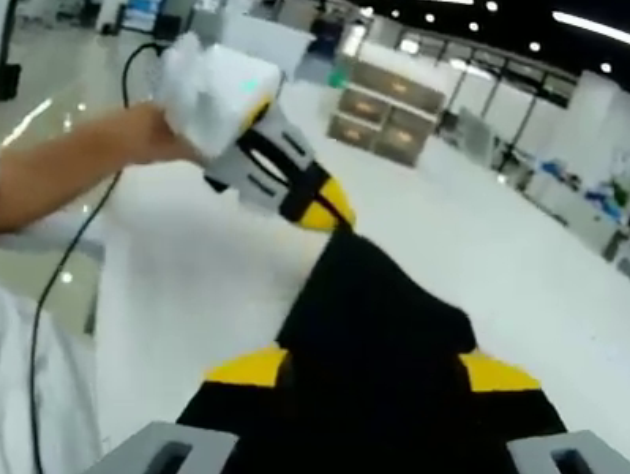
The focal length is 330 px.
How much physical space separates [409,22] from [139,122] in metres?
6.53

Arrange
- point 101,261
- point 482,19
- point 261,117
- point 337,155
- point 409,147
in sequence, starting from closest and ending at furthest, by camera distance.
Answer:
point 261,117
point 101,261
point 337,155
point 409,147
point 482,19

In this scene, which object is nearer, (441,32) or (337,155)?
(337,155)

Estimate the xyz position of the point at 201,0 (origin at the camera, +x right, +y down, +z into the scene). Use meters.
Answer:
(-2.617, -4.667, 5.358)

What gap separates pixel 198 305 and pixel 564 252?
0.81m

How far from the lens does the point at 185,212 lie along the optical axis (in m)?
0.35

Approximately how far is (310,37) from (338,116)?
2.343ft

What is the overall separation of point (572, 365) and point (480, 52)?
6552 millimetres

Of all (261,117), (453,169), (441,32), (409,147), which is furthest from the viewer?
(441,32)

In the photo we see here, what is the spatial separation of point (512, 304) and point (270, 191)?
355 mm

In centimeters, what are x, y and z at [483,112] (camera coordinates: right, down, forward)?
(302.9, -224.9, 521.8)

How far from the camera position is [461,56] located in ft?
17.47

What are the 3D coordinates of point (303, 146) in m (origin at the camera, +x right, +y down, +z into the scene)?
(-0.010, -0.073, 0.265)

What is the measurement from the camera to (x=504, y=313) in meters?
0.37

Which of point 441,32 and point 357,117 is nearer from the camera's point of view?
point 357,117

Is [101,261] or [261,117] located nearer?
[261,117]

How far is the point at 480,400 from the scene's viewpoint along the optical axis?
0.07 meters

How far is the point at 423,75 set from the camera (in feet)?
2.17

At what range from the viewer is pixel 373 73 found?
64.9cm

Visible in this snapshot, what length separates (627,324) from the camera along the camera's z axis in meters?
0.42

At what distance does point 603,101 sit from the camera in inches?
127.46

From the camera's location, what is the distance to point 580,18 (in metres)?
2.13

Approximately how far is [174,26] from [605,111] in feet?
26.60
